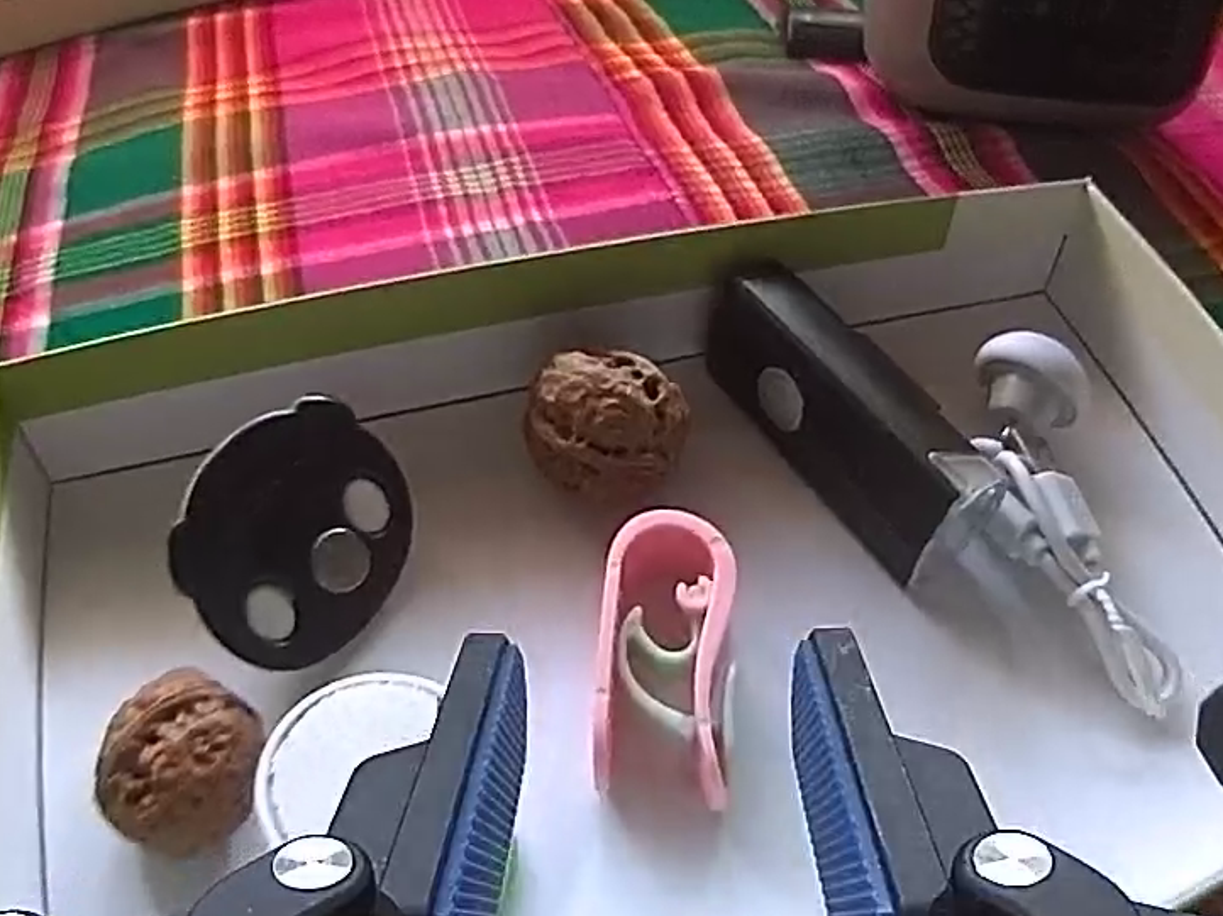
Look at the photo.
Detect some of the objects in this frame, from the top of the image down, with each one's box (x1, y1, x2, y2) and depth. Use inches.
- white coiled cable: [971, 332, 1184, 720]; 8.0 in
- brown walnut: [523, 350, 689, 498]; 7.2 in
- black round plastic part: [168, 396, 413, 670]; 6.6 in
- pink plastic clip: [593, 510, 737, 811]; 7.0 in
- brown walnut: [95, 667, 264, 857]; 5.3 in
- white round lid: [254, 672, 440, 847]; 5.1 in

